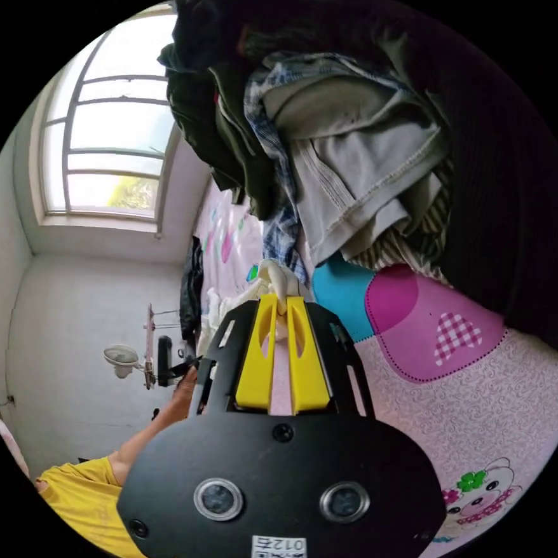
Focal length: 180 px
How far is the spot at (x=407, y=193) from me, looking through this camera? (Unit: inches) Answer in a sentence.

The camera is 3.6 inches from the spot at (x=407, y=193).

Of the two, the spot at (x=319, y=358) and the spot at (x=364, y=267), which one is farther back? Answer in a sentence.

The spot at (x=364, y=267), it's more distant.

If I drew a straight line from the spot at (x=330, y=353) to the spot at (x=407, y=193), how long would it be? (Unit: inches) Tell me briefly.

Best guess: 4.3 inches.

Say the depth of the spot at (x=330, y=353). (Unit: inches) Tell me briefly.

Roughly 2.8 inches.

